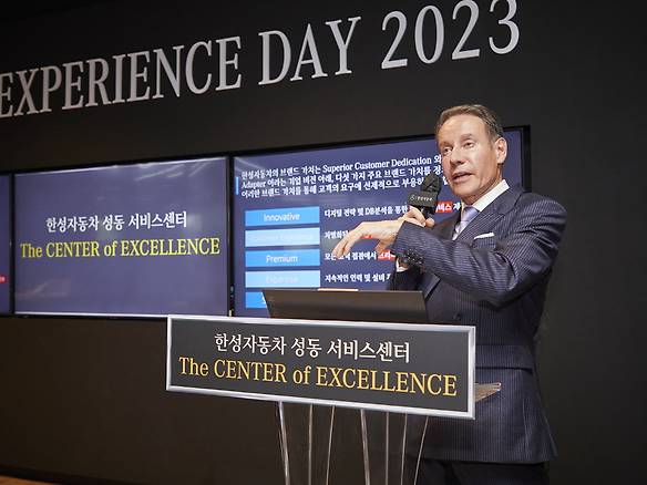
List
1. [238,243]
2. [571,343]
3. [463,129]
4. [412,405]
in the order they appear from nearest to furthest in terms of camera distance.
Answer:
[412,405] → [463,129] → [571,343] → [238,243]

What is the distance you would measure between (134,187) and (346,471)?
8.99 feet

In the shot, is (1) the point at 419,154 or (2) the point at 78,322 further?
(2) the point at 78,322

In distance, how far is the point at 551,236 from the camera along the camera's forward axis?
1533mm

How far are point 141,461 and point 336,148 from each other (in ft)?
6.51

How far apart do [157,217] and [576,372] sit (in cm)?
221

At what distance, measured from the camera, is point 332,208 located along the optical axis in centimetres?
327

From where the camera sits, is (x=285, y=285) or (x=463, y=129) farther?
(x=285, y=285)

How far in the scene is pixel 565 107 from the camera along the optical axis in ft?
9.45

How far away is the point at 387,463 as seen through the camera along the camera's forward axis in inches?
52.2

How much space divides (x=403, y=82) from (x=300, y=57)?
22.1 inches

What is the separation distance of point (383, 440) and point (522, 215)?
1.97ft

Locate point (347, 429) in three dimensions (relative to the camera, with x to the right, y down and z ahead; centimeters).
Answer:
(5, 38, 138)

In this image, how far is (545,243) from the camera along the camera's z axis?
1.51m

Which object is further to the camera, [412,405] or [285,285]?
[285,285]

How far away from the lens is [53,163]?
395 cm

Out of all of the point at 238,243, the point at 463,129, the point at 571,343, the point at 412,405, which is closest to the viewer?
the point at 412,405

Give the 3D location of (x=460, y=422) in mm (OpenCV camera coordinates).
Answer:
(302, 398, 1519)

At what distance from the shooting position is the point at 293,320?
4.37 feet

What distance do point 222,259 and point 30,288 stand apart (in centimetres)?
130

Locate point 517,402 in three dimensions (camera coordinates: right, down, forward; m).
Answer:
(0.43, 0.35, 1.51)

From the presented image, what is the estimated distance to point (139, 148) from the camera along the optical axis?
3.74 metres

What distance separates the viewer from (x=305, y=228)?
131 inches
